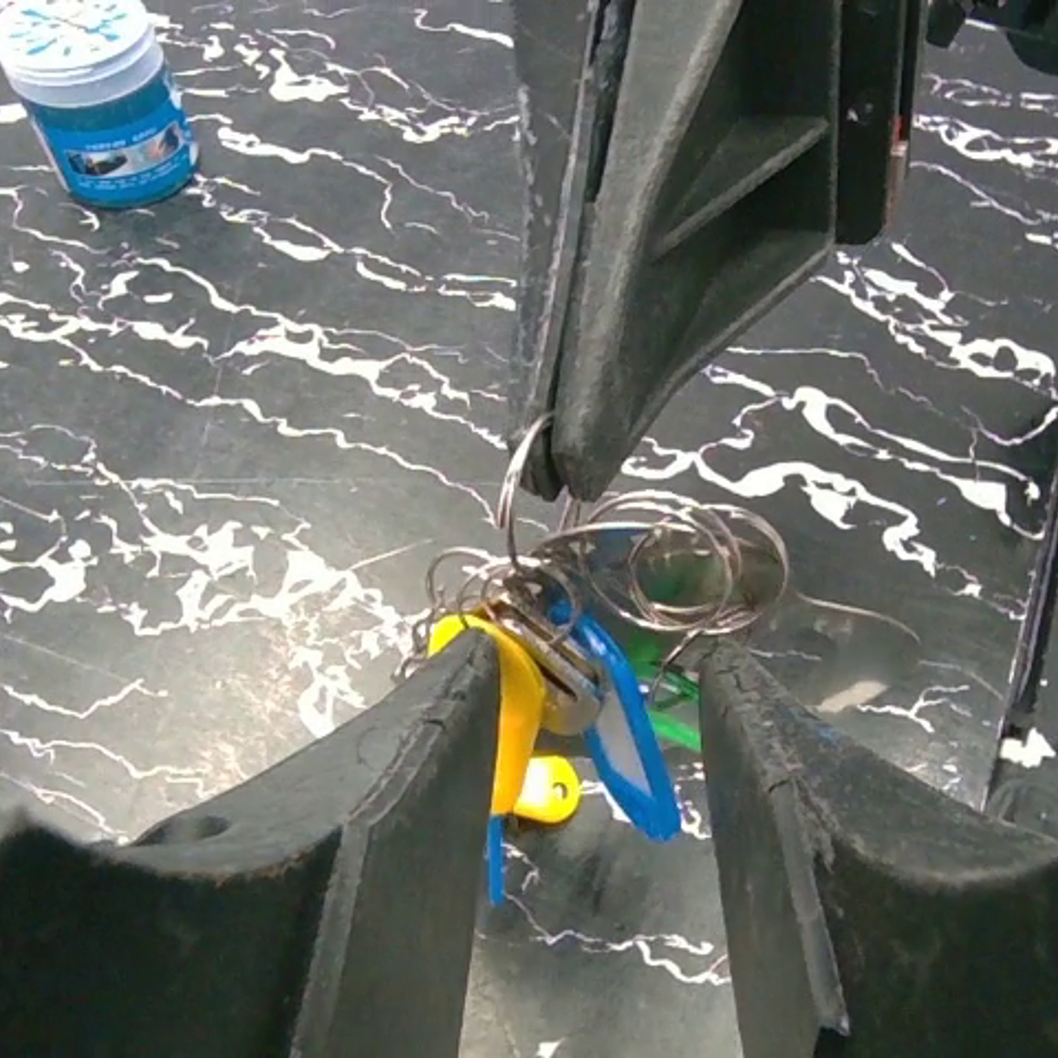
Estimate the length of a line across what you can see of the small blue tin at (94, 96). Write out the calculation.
Actual size ≈ 6.1 cm
Opposite edges: (35, 126), (164, 62)
Size in the image = sqrt((164 - 35)^2 + (126 - 62)^2) = 144 px
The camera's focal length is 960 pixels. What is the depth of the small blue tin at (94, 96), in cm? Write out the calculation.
Distance from the camera = focal length * actual size / size in the image = 960 * 6.1 / 144 = 40.7 cm
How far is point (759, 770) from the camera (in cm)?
9.1
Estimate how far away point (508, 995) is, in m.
0.266
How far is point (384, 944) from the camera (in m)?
0.075
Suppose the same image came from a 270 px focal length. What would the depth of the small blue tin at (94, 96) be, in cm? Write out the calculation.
Distance from the camera = focal length * actual size / size in the image = 270 * 6.1 / 144 = 11.4 cm
